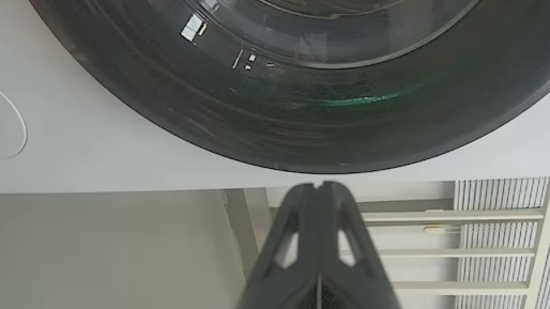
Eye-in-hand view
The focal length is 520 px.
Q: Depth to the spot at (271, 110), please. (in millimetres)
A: 492
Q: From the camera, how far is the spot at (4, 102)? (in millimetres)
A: 521
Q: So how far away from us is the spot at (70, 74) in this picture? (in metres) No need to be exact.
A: 0.50
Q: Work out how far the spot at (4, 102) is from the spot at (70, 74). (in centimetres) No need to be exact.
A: 8
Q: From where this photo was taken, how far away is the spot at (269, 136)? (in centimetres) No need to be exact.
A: 50
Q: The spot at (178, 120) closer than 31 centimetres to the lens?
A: no
